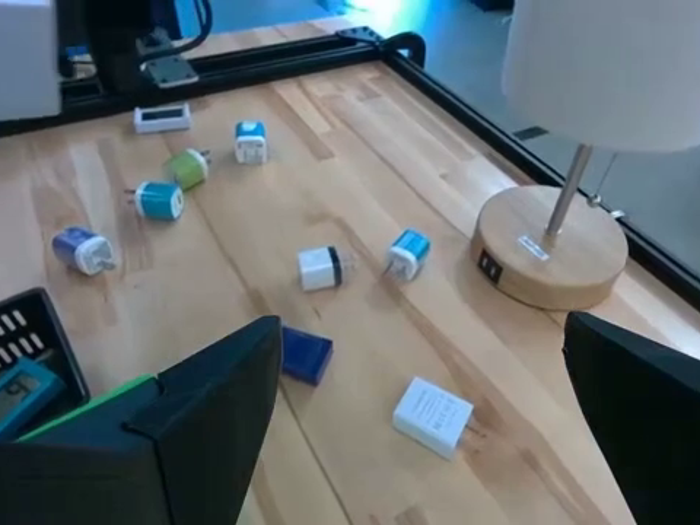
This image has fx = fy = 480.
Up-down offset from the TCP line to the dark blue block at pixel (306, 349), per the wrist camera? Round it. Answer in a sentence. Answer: It's 13 cm down.
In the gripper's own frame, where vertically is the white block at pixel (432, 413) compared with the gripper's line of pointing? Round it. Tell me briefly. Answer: 16 cm down in the tool frame.
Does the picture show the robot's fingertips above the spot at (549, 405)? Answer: Yes.
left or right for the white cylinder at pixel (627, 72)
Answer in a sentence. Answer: The answer is right.
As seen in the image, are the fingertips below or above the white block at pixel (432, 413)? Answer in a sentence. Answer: In the image, the fingertips are above the white block at pixel (432, 413).
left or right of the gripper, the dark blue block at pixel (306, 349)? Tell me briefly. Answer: Left!
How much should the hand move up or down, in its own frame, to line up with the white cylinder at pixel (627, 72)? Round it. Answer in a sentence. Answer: Move 6 cm up.
